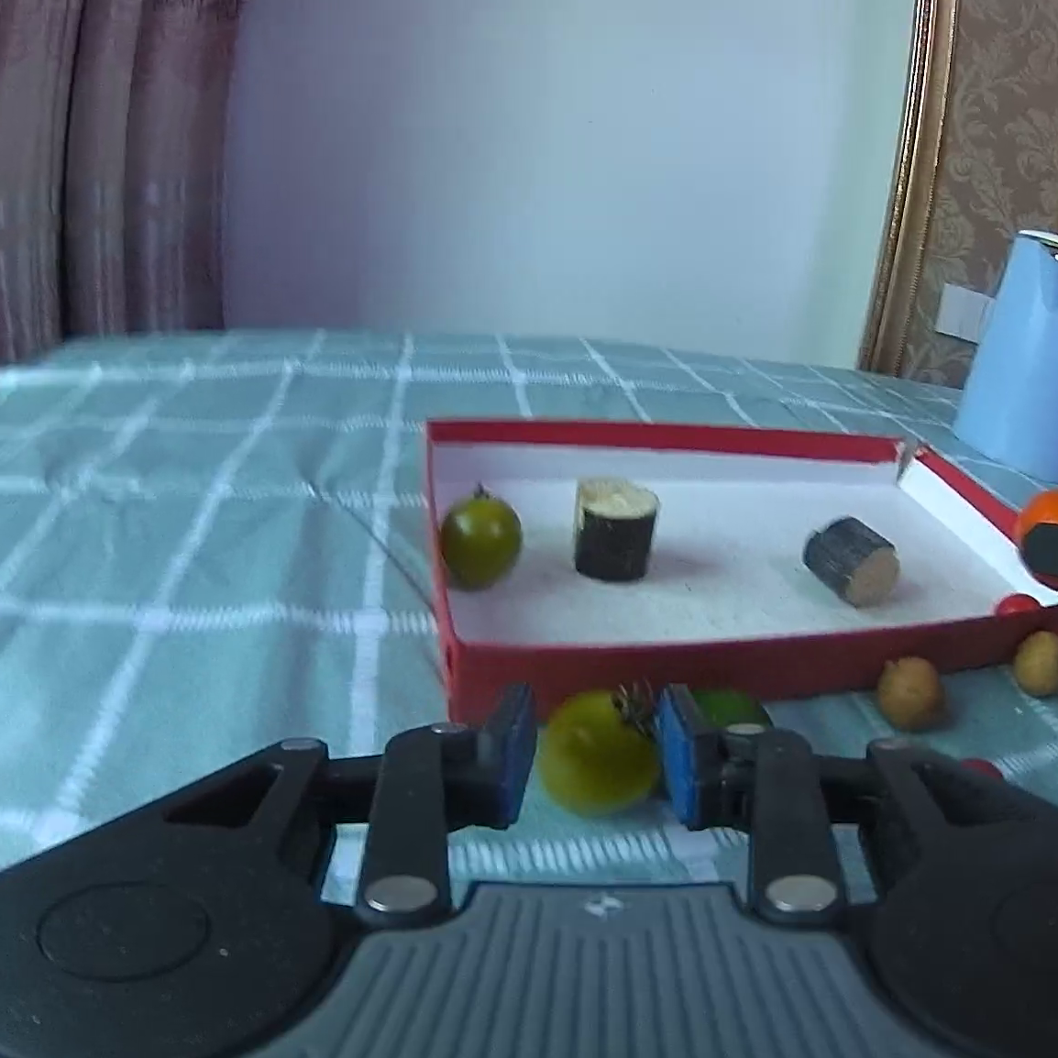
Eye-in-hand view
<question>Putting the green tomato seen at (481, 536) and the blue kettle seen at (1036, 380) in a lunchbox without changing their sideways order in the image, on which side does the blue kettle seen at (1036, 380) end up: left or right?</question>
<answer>right</answer>
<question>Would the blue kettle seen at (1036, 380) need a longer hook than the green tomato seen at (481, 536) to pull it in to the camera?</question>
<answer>yes</answer>
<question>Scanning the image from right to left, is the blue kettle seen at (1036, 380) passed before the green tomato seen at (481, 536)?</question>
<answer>yes</answer>
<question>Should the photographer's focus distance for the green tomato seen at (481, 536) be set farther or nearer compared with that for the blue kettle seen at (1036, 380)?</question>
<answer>nearer</answer>
